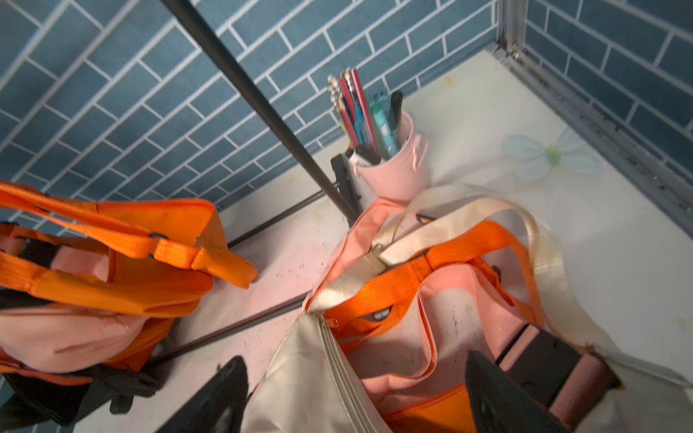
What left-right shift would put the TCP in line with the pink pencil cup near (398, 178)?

6 centimetres to the right

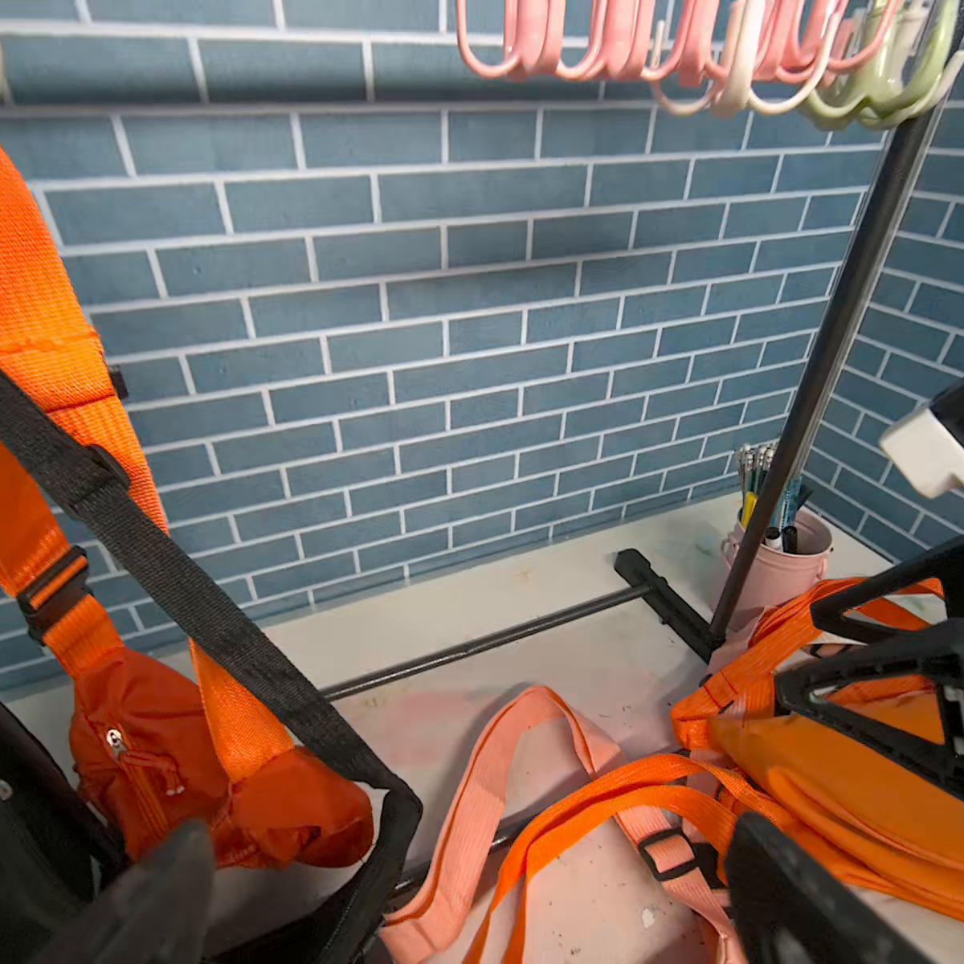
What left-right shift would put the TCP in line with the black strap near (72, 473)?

15 centimetres to the left

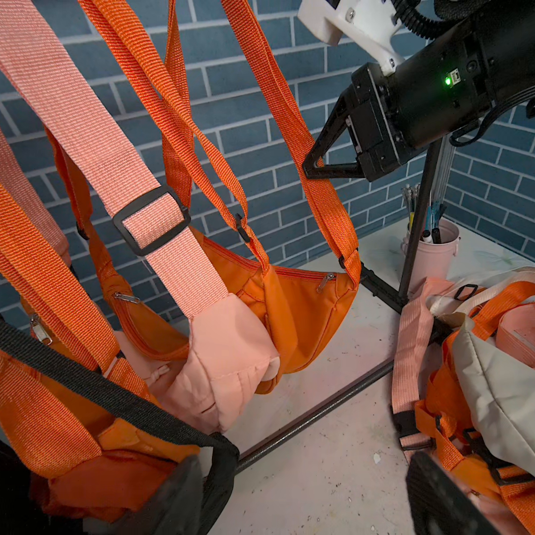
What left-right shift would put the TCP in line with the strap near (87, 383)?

14 centimetres to the left

